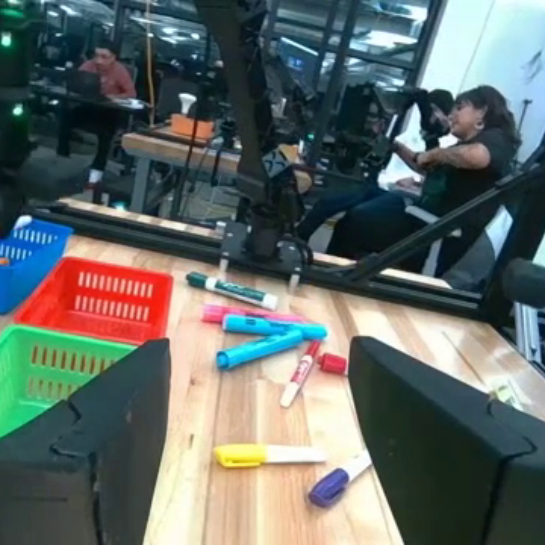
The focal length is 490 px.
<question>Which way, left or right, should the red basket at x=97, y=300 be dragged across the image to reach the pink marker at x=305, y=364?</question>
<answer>right</answer>
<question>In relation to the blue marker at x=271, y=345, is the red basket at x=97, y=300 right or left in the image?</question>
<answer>left</answer>
